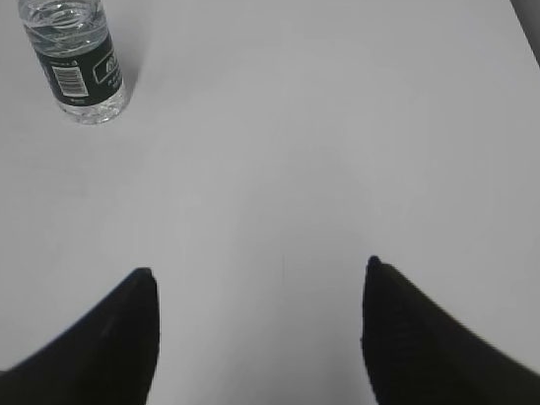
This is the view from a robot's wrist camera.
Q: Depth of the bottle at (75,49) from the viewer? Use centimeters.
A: Around 36.6 centimeters.
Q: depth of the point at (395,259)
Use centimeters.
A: Around 37.6 centimeters.
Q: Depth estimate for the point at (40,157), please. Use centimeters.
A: Around 41.5 centimeters.
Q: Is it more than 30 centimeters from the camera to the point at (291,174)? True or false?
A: True.
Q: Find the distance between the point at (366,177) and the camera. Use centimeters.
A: Around 41.9 centimeters.
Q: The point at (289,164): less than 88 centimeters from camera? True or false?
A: True.
